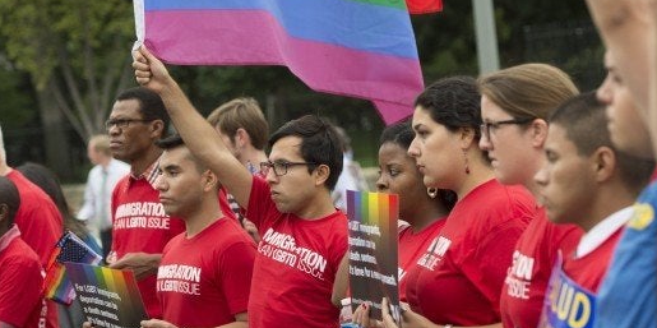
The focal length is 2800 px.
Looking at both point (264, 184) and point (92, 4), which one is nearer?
point (264, 184)

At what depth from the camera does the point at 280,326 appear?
1164 cm

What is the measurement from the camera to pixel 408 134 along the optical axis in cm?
1134

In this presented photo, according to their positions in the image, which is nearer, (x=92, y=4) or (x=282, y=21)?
(x=282, y=21)

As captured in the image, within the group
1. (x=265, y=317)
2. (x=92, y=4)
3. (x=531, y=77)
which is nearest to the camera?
(x=531, y=77)

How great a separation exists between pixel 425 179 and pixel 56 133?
5757cm

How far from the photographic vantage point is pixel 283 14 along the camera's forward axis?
12727 millimetres

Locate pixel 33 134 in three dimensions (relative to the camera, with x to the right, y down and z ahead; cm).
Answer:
(-704, -70, 6704)

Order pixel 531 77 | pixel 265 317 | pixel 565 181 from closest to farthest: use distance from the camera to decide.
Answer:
1. pixel 565 181
2. pixel 531 77
3. pixel 265 317

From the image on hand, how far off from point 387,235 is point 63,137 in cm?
5798

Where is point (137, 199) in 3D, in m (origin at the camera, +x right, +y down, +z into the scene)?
(-1.00, 0.19, 14.72)

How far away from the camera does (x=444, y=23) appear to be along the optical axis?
215 ft

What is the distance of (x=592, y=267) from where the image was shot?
7.41 meters

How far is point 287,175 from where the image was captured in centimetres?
1198

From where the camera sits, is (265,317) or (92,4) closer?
(265,317)

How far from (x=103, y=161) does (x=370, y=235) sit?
21485 mm

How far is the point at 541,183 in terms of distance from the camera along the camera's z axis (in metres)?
7.62

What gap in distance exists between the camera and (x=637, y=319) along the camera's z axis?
20.3 feet

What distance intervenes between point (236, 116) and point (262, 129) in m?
0.21

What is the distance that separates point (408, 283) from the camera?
34.5ft

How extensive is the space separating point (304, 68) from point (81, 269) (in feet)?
5.47

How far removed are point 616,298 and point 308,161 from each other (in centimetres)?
590

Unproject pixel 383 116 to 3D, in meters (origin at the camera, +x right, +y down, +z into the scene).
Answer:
(0.25, -0.21, 12.56)
